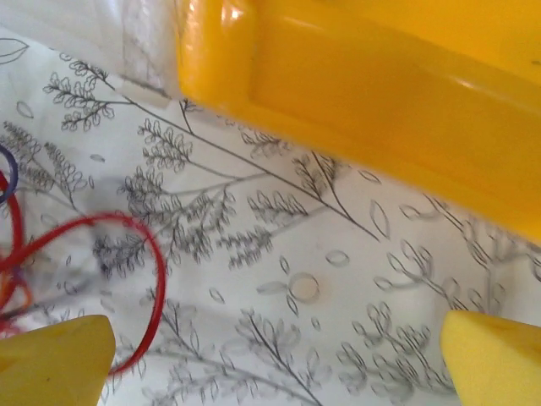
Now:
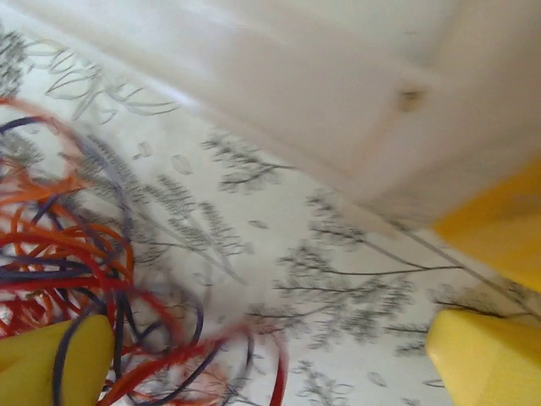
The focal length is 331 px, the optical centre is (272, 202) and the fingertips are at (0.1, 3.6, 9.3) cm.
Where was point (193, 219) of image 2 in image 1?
[37, 160]
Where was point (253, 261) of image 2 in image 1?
[94, 195]
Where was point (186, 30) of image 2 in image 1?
out of view
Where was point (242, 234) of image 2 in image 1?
[83, 170]
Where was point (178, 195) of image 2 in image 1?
[22, 139]
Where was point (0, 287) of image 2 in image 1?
out of view
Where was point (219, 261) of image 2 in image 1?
[64, 199]
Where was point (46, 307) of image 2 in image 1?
out of view
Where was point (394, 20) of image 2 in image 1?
out of view
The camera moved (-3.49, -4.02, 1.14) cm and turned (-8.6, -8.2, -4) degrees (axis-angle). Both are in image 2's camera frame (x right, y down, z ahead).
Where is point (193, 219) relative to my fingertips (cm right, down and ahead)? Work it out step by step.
Same point in image 1: (37, 160)
Lens distortion: small
With the camera's turn undone = (37, 160) rotated by (8.6, 8.2, 4) degrees = (101, 100)
Disparity in y = 100 - 219 = -119 px
Pixels from centre = 100 - 202 = -102 px
Depth = (focal length * move down - pixels from centre * move ahead) / disparity = (331 * (-4.02) - (-102) * 1.14) / (-119) = (-1330.62 - (-116.28)) / (-119) = -1214.34 / (-119) = 10.2 cm
Right of the camera = (x - centre x) * depth / focal length = (193 - 272) * 10.2 / 331 = -2.4 cm
Down from the camera = (y - centre y) * depth / focal length = (219 - 202) * 10.2 / 331 = 0.5 cm
From the fingertips = (right, down, depth) - fingertips = (-2.4, 0.5, 10.2) - (0.1, 3.6, 9.3) = (-2.5, -3.1, 0.9) cm
If I closed now, would that point be between the fingertips? no
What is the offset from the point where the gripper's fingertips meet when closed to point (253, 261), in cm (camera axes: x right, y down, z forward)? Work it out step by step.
Same point in image 1: (94, 195)
Lens distortion: small
With the camera's turn undone = (94, 195) rotated by (8.6, 8.2, 4) degrees = (151, 136)
Disparity in y = 136 - 261 = -125 px
Pixels from centre = 136 - 202 = -66 px
Depth = (focal length * move down - pixels from centre * move ahead) / disparity = (331 * (-4.02) - (-66) * 1.14) / (-125) = (-1330.62 - (-75.24)) / (-125) = -1255.38 / (-125) = 10.0 cm
Right of the camera = (x - centre x) * depth / focal length = (253 - 272) * 10.0 / 331 = -0.6 cm
Down from the camera = (y - centre y) * depth / focal length = (261 - 202) * 10.0 / 331 = 1.8 cm
From the fingertips = (right, down, depth) - fingertips = (-0.6, 1.8, 10.0) - (0.1, 3.6, 9.3) = (-0.7, -1.8, 0.7) cm
If I closed now, would that point be between the fingertips? maybe
